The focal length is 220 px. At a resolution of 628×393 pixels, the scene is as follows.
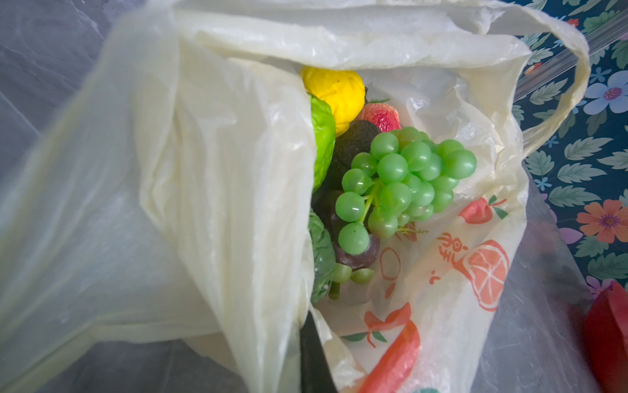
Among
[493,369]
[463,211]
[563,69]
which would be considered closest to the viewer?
[463,211]

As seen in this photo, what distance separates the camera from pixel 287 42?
0.230 ft

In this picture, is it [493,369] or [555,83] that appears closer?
[493,369]

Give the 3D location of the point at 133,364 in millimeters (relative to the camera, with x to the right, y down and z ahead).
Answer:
(-87, 80, 112)

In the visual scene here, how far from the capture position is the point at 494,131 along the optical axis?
18.5cm

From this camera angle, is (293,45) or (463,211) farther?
(463,211)

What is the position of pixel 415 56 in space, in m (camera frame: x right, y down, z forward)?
(0.059, -0.069, 0.114)

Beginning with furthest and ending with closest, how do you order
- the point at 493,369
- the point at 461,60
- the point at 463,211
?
the point at 493,369 → the point at 463,211 → the point at 461,60

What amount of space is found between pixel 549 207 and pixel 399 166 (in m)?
0.687

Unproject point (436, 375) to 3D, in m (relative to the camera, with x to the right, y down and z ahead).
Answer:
(0.058, 0.072, 0.095)

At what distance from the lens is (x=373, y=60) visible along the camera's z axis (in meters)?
0.100

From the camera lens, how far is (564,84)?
0.546 metres

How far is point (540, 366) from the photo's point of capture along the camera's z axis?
272mm

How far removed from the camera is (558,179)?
0.541m

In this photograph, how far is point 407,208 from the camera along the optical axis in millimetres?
136

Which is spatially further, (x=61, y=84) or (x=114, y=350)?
(x=61, y=84)

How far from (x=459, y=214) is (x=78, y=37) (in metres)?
0.308

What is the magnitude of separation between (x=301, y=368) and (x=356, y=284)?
0.324 ft

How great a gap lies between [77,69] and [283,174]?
19.3 cm

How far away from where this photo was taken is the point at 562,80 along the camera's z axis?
0.547 metres

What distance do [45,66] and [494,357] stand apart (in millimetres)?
458

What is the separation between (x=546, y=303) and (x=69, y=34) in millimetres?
631

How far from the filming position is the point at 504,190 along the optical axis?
17.6 cm
